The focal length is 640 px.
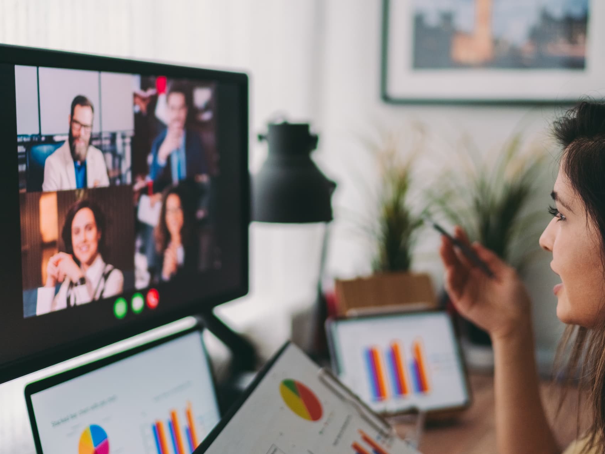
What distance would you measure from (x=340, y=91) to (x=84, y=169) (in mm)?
1500

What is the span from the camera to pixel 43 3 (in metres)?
1.15

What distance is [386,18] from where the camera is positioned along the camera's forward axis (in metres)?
2.14

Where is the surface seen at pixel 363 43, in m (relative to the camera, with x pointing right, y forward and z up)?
(0.21, 2.22, 0.64)

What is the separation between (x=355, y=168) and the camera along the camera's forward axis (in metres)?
2.28

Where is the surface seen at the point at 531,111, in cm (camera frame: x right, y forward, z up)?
(71, 197, 36)

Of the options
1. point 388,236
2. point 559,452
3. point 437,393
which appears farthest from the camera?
point 388,236

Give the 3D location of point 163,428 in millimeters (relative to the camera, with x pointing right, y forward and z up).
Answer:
(-217, 1017, -316)

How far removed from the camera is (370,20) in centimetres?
220

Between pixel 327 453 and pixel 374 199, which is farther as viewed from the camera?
pixel 374 199

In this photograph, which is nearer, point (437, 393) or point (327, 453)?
point (327, 453)

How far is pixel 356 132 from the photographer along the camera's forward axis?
2.26m

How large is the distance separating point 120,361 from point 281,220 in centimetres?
40

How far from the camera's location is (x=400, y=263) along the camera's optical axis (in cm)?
195

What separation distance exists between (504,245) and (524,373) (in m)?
0.76

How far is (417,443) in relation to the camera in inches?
55.6

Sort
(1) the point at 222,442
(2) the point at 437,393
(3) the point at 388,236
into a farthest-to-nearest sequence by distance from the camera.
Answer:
(3) the point at 388,236
(2) the point at 437,393
(1) the point at 222,442

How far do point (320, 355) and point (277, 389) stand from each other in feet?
2.73

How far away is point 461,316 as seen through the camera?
199cm

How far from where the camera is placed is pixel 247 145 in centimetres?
122

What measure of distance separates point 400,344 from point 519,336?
0.39 meters

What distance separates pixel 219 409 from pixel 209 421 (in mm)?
37

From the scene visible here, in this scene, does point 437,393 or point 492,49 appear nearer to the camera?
point 437,393
